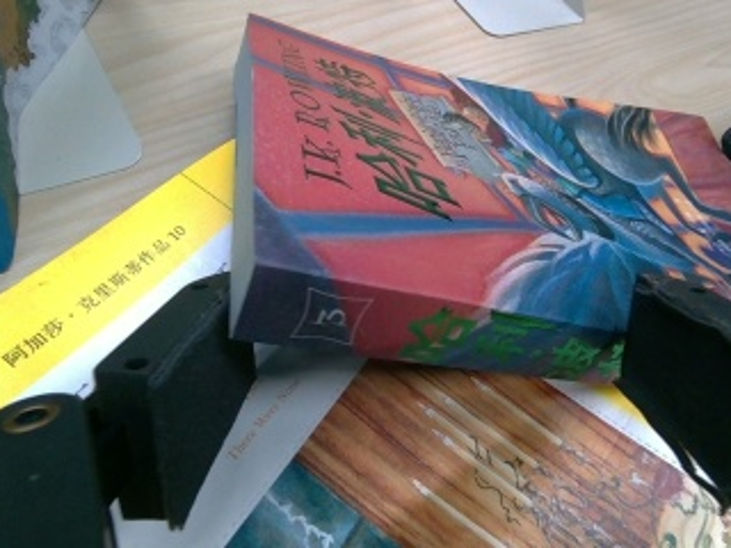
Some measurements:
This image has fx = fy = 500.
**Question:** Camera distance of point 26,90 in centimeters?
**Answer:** 19.4 cm

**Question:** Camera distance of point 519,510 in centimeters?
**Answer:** 10.4 cm

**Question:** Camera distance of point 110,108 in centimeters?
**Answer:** 20.2 cm

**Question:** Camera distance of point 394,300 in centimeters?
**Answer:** 9.4 cm

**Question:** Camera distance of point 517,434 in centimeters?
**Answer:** 11.2 cm

